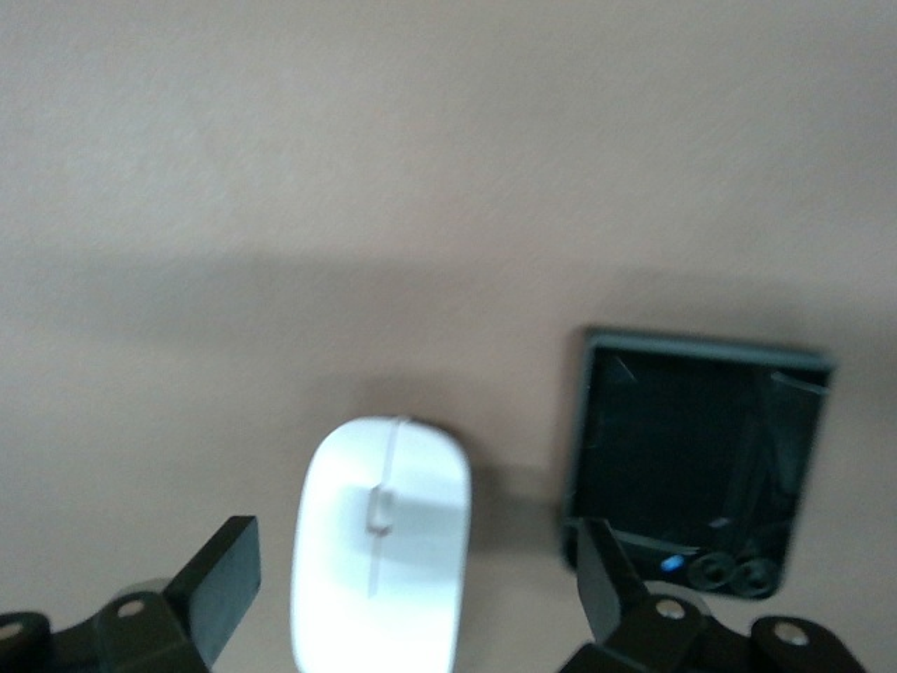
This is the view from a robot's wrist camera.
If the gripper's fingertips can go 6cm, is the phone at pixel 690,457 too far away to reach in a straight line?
yes

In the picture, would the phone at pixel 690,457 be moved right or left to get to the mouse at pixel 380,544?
left

